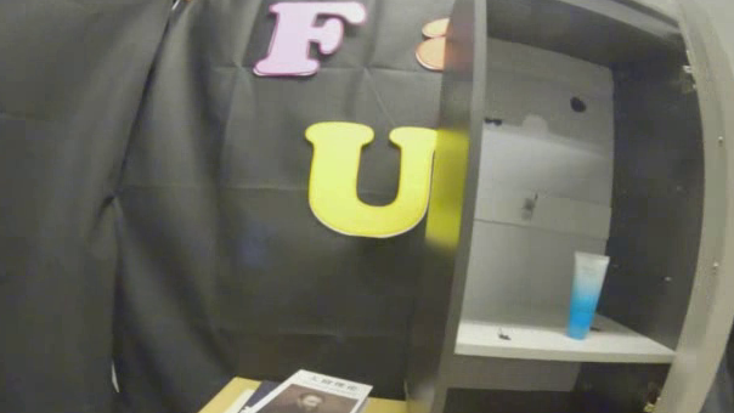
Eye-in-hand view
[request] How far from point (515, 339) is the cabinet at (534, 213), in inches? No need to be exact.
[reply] 14 inches.
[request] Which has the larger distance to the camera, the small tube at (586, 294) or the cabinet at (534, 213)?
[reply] The cabinet.
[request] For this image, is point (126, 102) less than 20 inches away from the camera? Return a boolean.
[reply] False
